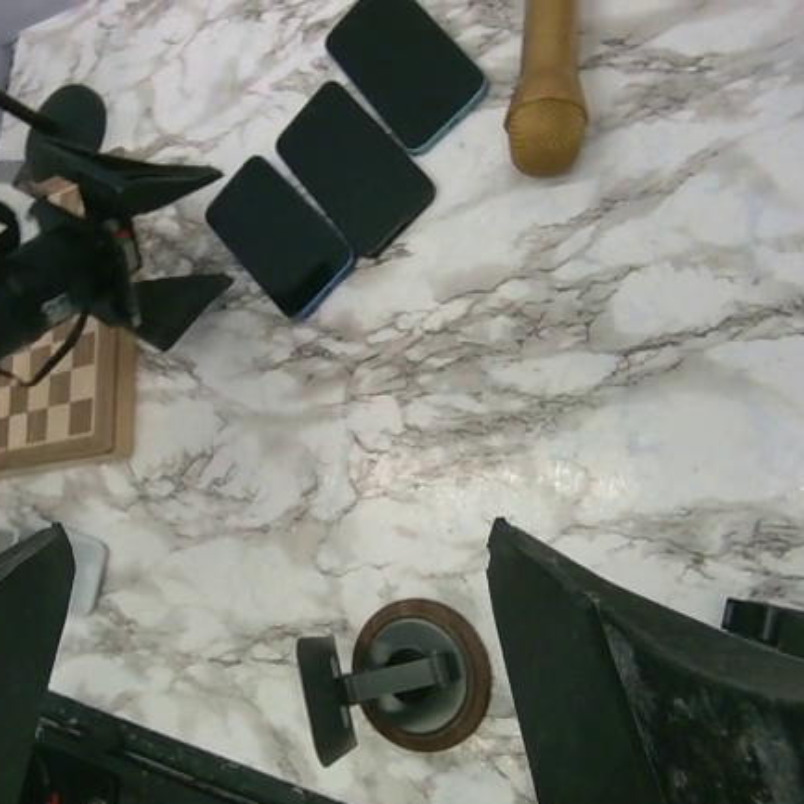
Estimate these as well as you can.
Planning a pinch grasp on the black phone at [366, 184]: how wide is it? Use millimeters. 69 mm
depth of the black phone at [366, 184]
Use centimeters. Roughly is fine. 53 cm
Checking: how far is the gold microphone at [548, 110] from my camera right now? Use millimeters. 425 mm
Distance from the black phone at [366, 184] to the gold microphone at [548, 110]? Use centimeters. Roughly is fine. 15 cm
